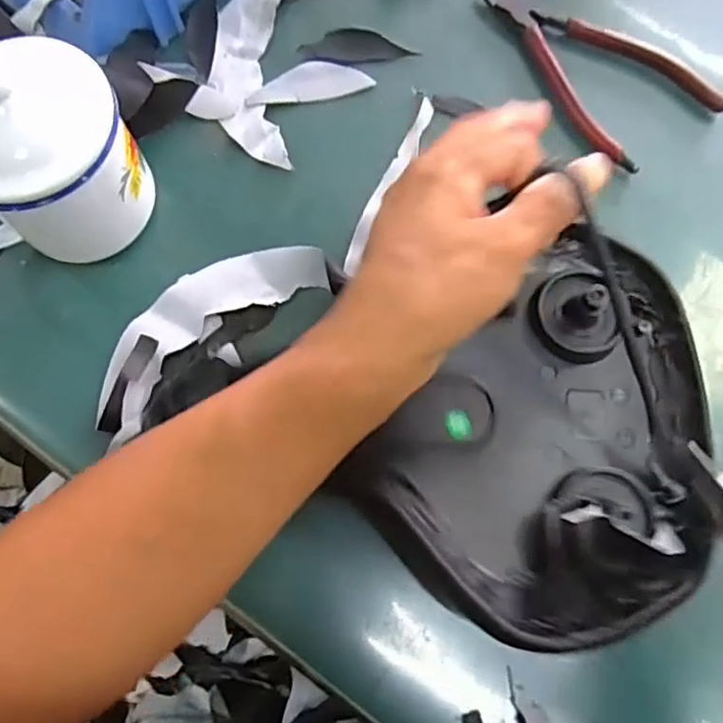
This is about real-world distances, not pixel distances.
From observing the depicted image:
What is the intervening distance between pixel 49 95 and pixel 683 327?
30.7cm

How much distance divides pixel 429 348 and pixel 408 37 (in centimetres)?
26.1

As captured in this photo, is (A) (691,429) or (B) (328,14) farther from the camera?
(B) (328,14)

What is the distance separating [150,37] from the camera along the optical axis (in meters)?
0.39

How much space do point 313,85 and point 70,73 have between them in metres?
0.15

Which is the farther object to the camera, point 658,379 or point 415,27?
point 415,27

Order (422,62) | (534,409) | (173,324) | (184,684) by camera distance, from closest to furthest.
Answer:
1. (534,409)
2. (173,324)
3. (422,62)
4. (184,684)

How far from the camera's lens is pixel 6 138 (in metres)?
0.28

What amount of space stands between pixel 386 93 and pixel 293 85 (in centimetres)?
5.7

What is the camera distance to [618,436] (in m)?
0.30

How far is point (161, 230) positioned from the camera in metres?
0.37

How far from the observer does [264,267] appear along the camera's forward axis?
0.35 m

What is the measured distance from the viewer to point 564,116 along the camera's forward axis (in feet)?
1.24

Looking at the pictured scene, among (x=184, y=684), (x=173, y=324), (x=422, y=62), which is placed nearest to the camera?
(x=173, y=324)

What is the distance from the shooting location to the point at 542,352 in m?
0.30

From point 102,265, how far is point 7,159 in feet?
0.28

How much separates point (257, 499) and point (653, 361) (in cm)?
19.6

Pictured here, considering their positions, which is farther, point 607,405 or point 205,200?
point 205,200

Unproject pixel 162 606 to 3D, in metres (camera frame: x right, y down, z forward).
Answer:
(-0.072, 0.087, 0.237)

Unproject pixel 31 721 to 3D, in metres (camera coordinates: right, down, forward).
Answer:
(-0.114, 0.123, 0.229)

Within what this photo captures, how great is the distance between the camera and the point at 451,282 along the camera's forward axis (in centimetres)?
21.8

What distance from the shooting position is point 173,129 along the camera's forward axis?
376 millimetres

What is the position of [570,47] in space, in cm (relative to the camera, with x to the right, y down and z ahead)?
(12.8, -19.5, 39.3)
